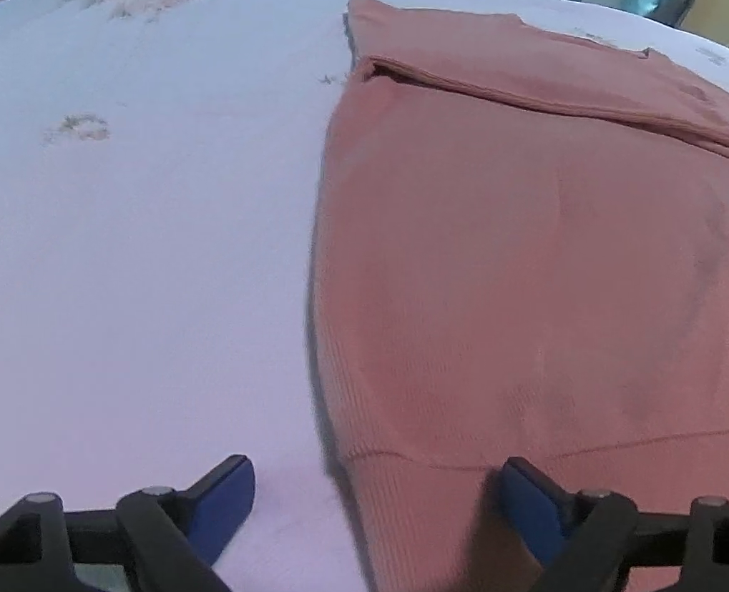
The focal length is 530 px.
Give the depth of pixel (x=580, y=109) relative to the camera. Depth: 13.8 inches.
Find the distance between the pale lilac sheet at (x=71, y=286) and the dusty-pink sweater at (x=573, y=286). ~8.2 inches
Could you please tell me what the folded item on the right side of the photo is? A pinkish sweater or similar top
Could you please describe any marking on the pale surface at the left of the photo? It is mostly plain, with a few small, faint brownish-grey motifs that look like a floral print.
Depth estimate for the dusty-pink sweater at (x=573, y=286), please. It's 8.5 inches away.
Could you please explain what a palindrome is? A palindrome is a word or phrase that reads the same forwards and backwards, such as "level".
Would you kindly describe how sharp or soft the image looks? The image looks rather soft, with fine details slightly smeared.
